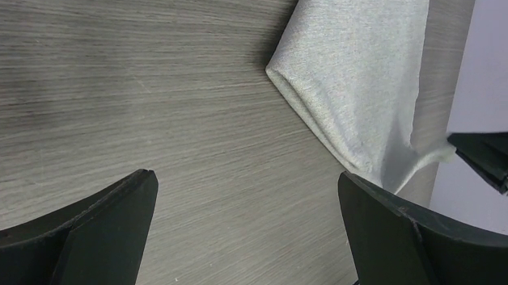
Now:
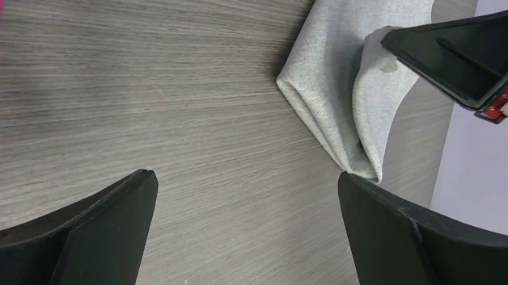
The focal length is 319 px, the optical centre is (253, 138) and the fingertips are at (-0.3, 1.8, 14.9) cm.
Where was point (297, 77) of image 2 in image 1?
[286, 66]
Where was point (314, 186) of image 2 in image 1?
[309, 179]
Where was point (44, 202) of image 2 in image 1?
[18, 200]
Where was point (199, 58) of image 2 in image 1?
[182, 47]
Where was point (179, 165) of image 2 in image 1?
[164, 159]
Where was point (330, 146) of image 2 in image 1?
[326, 138]
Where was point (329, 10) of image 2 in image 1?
out of view
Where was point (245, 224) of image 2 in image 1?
[237, 219]
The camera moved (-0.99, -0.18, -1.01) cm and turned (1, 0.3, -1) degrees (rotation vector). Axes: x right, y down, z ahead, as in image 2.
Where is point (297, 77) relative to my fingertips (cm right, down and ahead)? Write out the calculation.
Same point in image 1: (286, 66)
Lens distortion: small, but the point shifts too little to triangulate reliably
Depth ≈ 25.9 cm
Right of the camera = (x - centre x) · depth / focal length = (297 - 253) · 25.9 / 319 = 3.6 cm
Down from the camera = (y - centre y) · depth / focal length = (77 - 138) · 25.9 / 319 = -5.0 cm
From the fingertips = (right, down, depth) - fingertips = (3.6, -5.0, 25.9) - (-0.3, 1.8, 14.9) = (3.9, -6.8, 11.0) cm
If I closed now, would that point be between the fingertips? no
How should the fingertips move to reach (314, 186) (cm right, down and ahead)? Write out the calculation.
Same point in image 1: (309, 179)
Lens distortion: small
With the camera's turn undone = (309, 179) rotated by (-1, -0.3, 1) degrees = (307, 186)
Shift in x = 307 - 314 = -7 px, too small to triangulate
Depth ≈ 36.5 cm
Right of the camera = (x - centre x) · depth / focal length = (314 - 253) · 36.5 / 319 = 7.0 cm
Down from the camera = (y - centre y) · depth / focal length = (186 - 138) · 36.5 / 319 = 5.5 cm
From the fingertips = (right, down, depth) - fingertips = (7.0, 5.5, 36.5) - (-0.3, 1.8, 14.9) = (7.3, 3.7, 21.6) cm
If I closed now, would that point be between the fingertips? no
